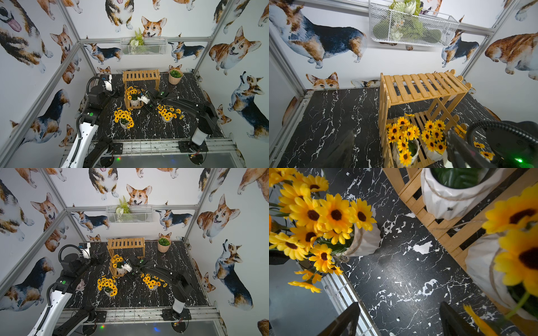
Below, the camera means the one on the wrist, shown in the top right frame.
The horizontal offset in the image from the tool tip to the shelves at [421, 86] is 63mm to the right.
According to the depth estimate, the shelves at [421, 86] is 282mm from the camera.
